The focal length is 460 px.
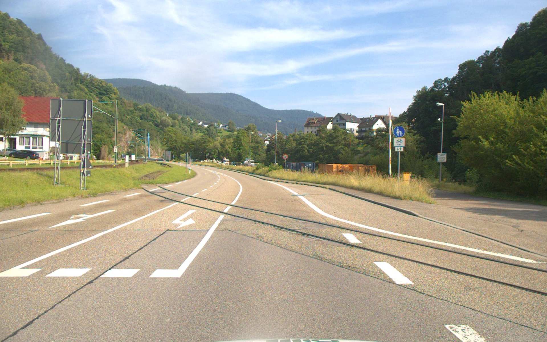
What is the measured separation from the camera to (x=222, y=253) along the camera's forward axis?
786cm

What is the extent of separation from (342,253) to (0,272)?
5217 millimetres

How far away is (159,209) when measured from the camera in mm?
16307

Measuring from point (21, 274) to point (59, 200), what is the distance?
1507 cm

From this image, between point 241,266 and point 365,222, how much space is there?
6.56 m

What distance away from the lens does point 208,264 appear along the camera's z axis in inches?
276

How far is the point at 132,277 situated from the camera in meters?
5.98

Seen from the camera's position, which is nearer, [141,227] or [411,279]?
[411,279]

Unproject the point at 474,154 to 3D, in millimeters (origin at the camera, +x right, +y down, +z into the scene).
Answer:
(13278, -907, 31144)

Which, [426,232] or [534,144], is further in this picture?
[534,144]

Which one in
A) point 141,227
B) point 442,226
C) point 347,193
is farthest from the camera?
point 347,193

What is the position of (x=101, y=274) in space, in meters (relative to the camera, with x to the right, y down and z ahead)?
(-2.39, 1.38, 6.23)

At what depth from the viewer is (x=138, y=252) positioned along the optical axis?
7.88 meters

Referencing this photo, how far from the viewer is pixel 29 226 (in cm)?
1120

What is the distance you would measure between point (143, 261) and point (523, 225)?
9.95 meters

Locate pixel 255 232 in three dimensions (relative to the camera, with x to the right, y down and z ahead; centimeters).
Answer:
(-51, 139, 1045)

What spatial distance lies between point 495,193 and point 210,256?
28.2 m

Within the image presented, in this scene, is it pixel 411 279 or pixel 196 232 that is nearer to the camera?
pixel 411 279

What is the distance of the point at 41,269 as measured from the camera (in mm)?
6455

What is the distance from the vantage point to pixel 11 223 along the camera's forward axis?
11.8m

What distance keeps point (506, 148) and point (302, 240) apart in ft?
79.8

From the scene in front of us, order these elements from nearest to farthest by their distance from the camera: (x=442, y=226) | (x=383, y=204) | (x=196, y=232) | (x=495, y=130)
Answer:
(x=196, y=232)
(x=442, y=226)
(x=383, y=204)
(x=495, y=130)

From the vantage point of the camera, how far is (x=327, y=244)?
9.01 m
